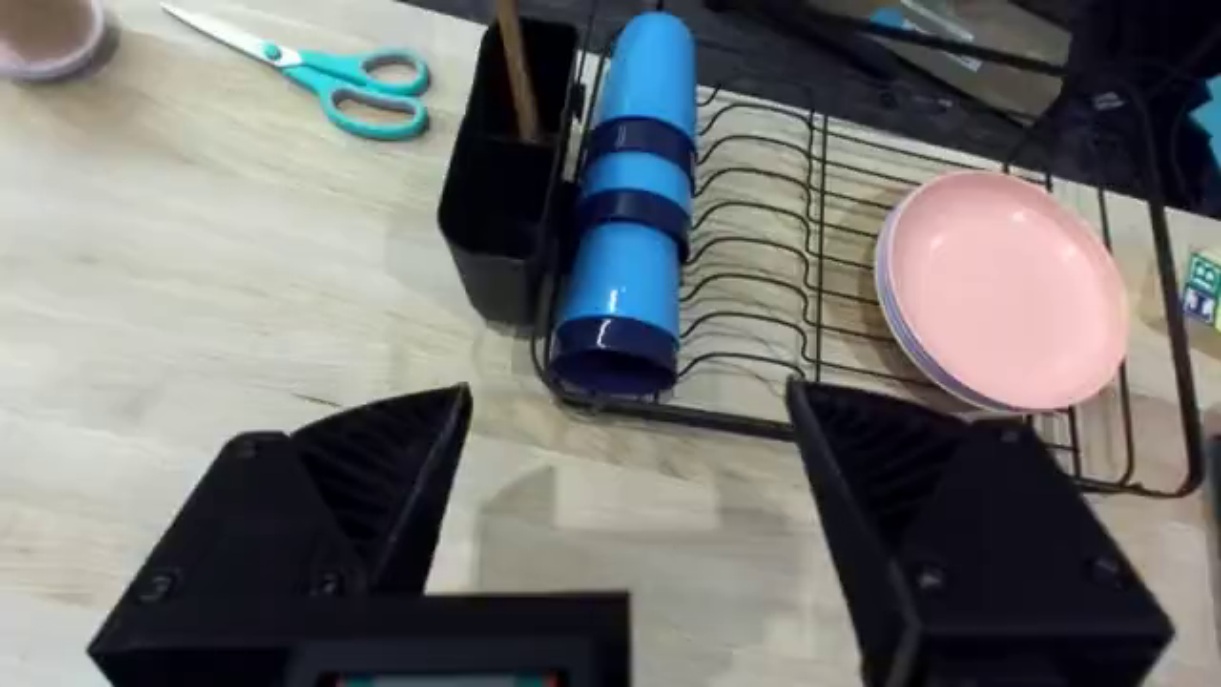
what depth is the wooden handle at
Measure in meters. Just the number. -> 0.396
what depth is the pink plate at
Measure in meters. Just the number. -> 0.498
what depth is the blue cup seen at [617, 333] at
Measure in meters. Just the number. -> 0.377
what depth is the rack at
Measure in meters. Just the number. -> 0.544
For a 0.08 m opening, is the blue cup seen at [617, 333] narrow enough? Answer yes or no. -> Yes
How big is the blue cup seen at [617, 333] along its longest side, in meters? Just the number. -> 0.104
